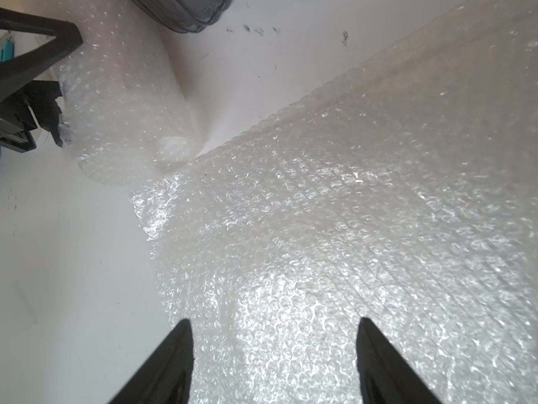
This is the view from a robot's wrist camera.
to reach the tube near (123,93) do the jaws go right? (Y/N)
N.

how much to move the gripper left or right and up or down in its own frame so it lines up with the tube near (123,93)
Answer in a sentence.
To line the gripper up with the tube near (123,93) in its own frame, it should move 12 cm left and 6 cm up.

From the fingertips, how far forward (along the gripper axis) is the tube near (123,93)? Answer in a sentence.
The axial distance from the jaws to the tube near (123,93) is 15 cm.

